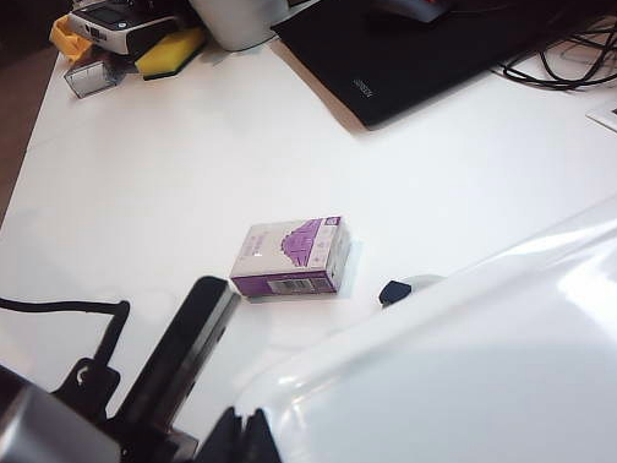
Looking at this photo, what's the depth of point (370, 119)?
The depth is 530 mm.
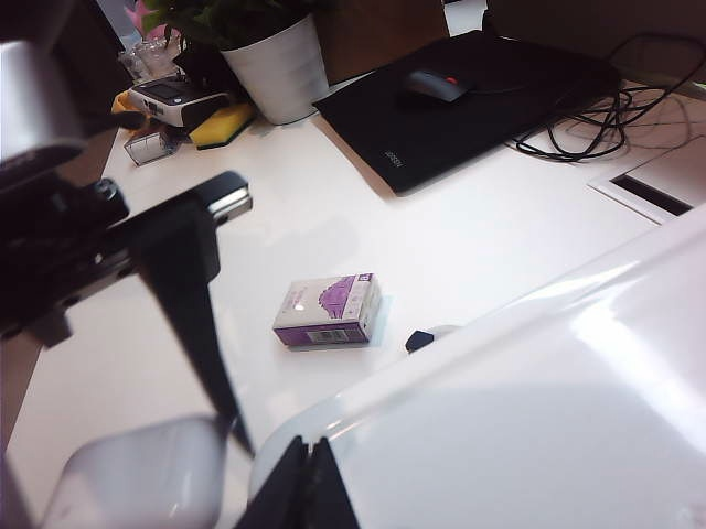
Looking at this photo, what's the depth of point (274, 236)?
The depth is 563 mm.
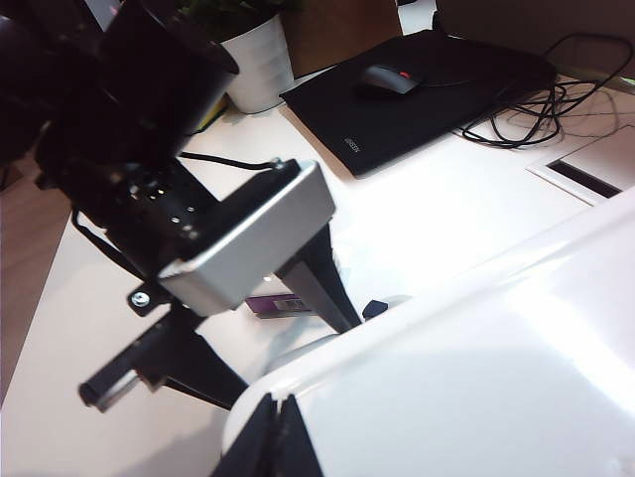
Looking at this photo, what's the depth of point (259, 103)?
The depth is 843 mm.
